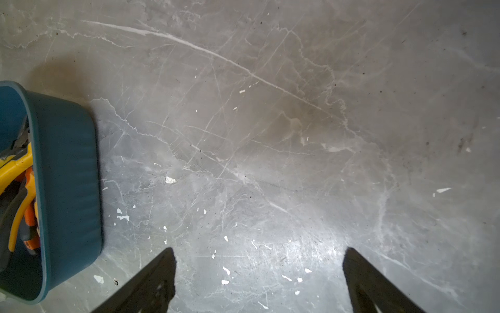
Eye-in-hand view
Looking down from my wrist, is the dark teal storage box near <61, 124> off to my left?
Yes.

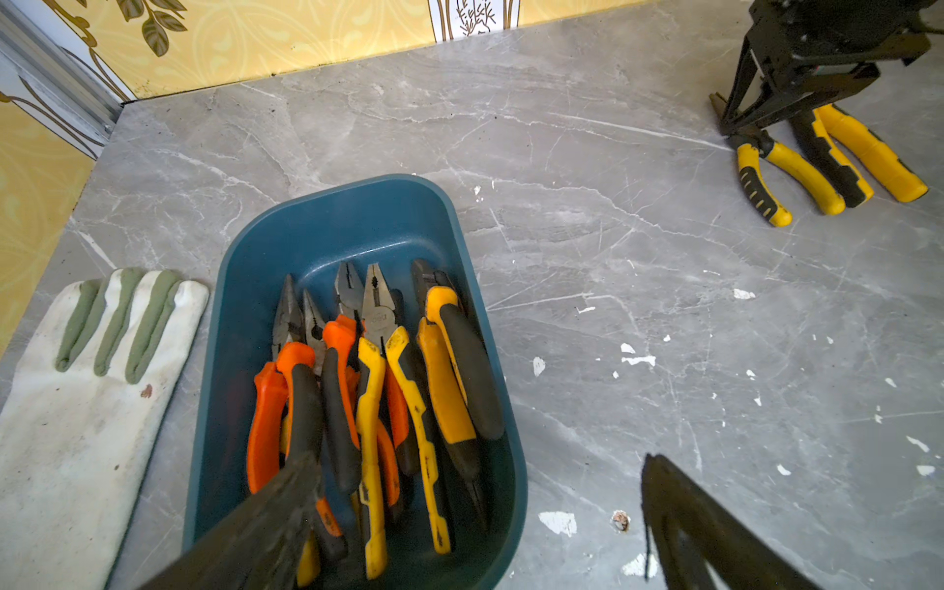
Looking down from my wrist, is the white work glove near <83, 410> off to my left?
Yes.

